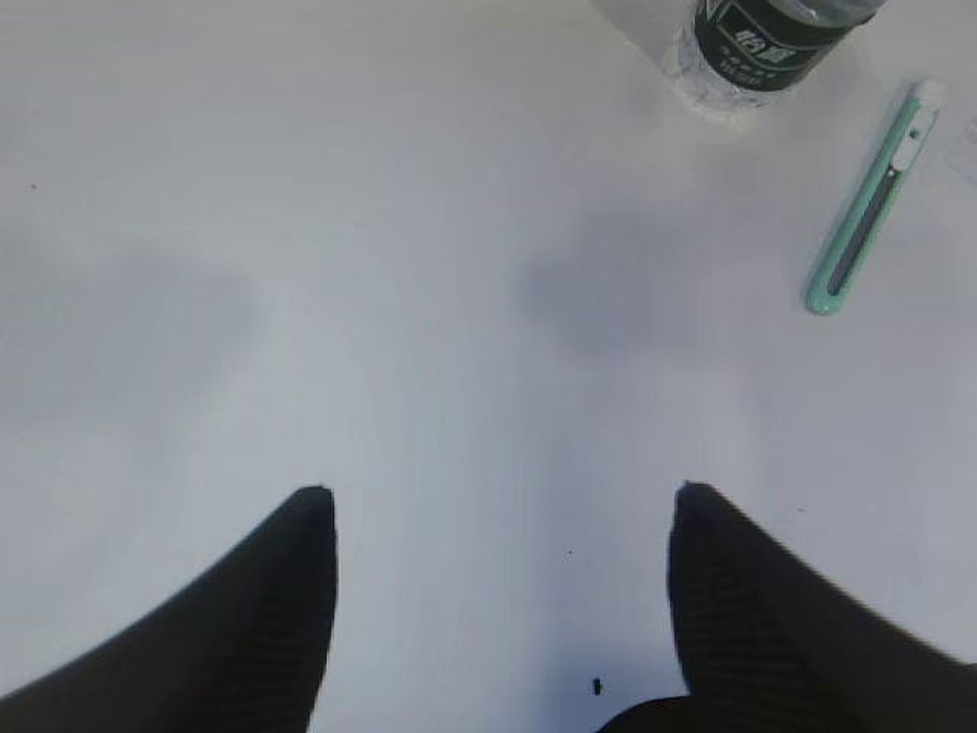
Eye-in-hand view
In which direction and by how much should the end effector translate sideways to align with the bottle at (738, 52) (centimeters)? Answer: right by 10.0 cm
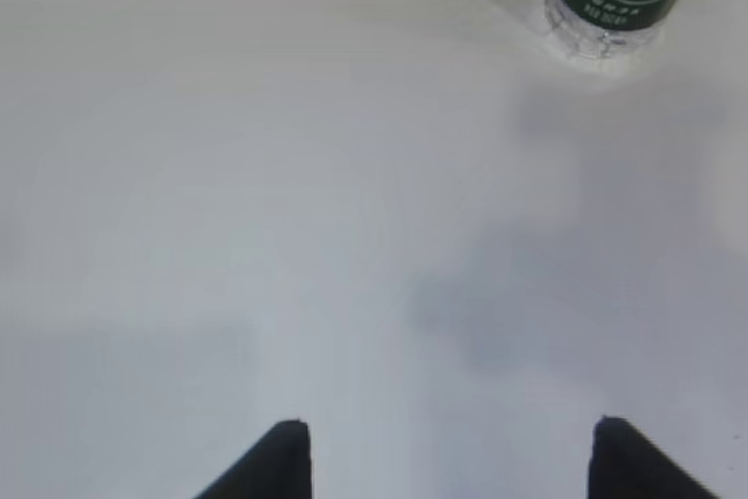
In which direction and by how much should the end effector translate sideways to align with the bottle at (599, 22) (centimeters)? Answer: right by 6.8 cm
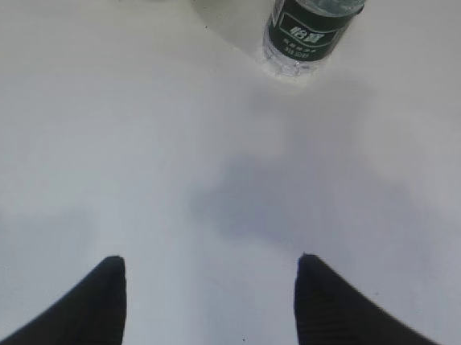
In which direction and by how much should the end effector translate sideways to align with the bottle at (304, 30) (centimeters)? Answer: right by 6.8 cm
